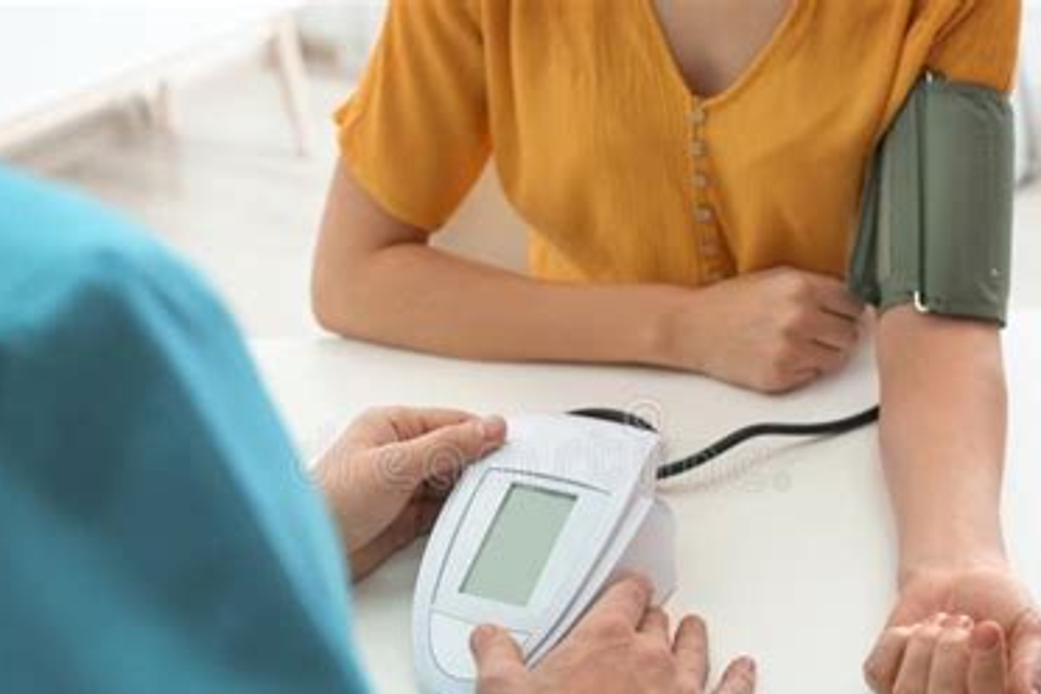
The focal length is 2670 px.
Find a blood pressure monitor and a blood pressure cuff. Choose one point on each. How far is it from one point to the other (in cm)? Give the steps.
Blood pressure monitor: pixel (538, 541), depth ≈ 135.9 cm
Blood pressure cuff: pixel (941, 205), depth ≈ 151.4 cm
Gap in the image plane ≈ 29.4 cm
Depth gap = 151.4 - 135.9 = 15.5 cm
Straight-line distance = sqrt(gap in the image plane^2 + depth gap^2) = sqrt(29.4^2 + 15.5^2) = 33.2 cm
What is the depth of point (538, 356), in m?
1.603
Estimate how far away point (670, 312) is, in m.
1.589
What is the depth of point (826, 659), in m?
1.337
